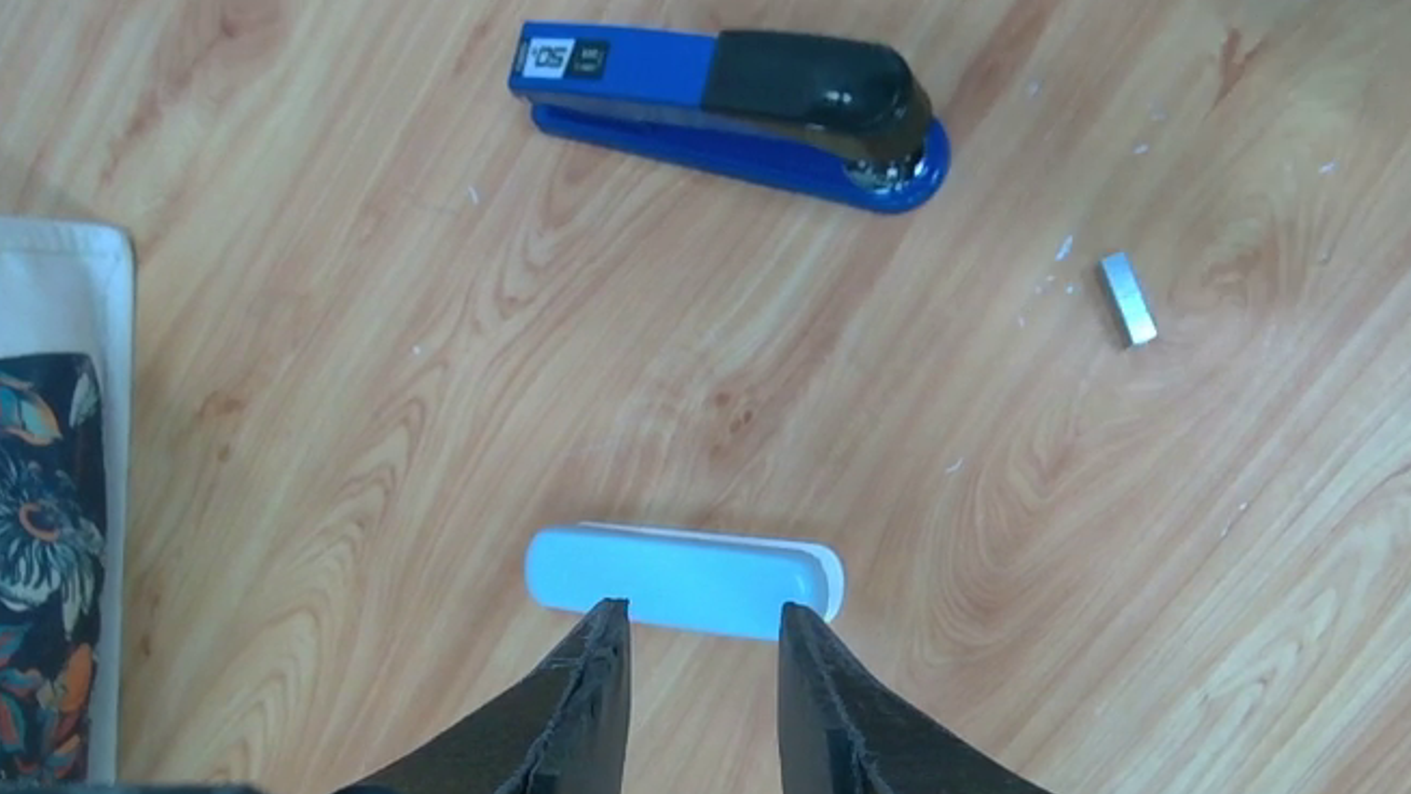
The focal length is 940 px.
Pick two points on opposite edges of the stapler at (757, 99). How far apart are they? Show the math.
True span ~ 15.0 cm
Endpoints: (519, 43), (948, 144)
Span in the image = sqrt((948 - 519)**2 + (144 - 43)**2) = 441 px
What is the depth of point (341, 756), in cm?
38.6
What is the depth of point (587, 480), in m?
0.353
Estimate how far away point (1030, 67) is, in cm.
30.6
